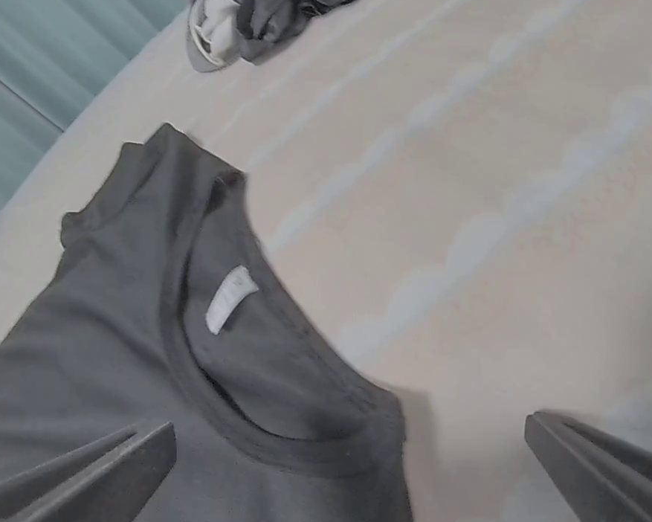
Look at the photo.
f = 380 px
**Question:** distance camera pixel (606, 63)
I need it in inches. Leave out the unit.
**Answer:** 5.1

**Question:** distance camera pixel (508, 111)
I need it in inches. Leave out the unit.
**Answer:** 5.9

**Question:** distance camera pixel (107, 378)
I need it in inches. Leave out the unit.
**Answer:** 8.6

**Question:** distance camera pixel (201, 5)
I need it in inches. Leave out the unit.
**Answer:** 14.6

